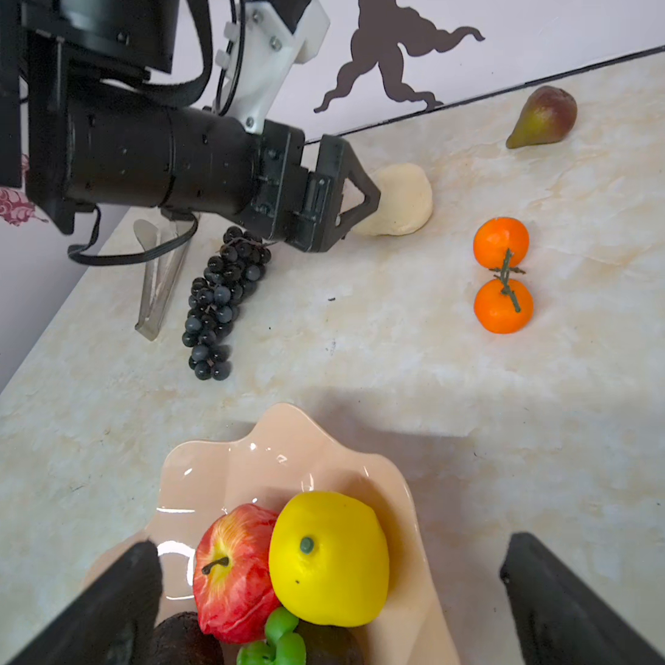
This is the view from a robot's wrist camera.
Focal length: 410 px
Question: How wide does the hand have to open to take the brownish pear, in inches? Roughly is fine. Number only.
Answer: 2

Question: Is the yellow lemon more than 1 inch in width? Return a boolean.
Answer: True

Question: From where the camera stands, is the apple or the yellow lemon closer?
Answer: yellow lemon

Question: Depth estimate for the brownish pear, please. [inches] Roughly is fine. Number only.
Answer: 16

